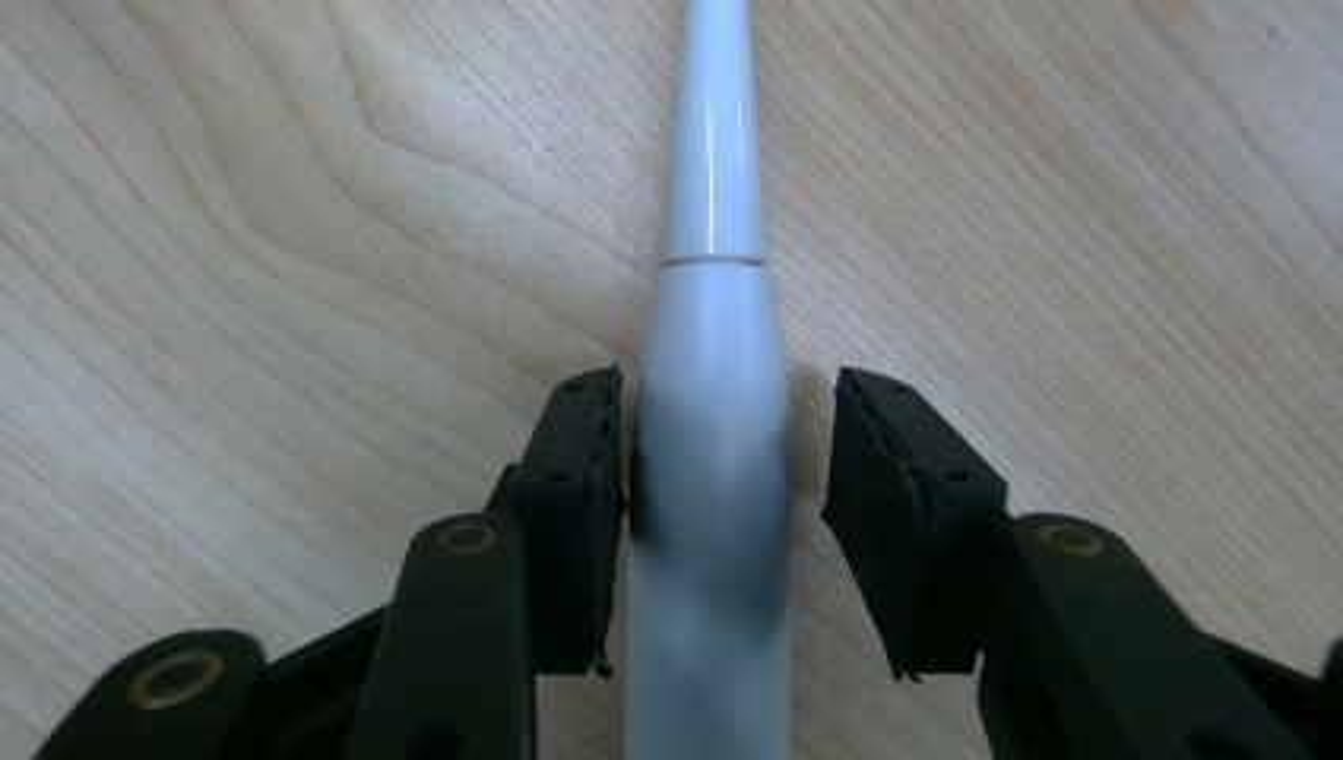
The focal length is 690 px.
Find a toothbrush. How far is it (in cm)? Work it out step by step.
Pixel: (711, 625)
Endpoints: (641, 380), (787, 380)
Span in the image = 787 - 641 = 146 px
True span ~ 1.8 cm
Depth = focal length * true span / span in the image = 690 * 1.8 / 146 = 8.5 cm
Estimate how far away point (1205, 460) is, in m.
0.120
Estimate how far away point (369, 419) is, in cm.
11.3
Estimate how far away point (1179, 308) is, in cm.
11.8
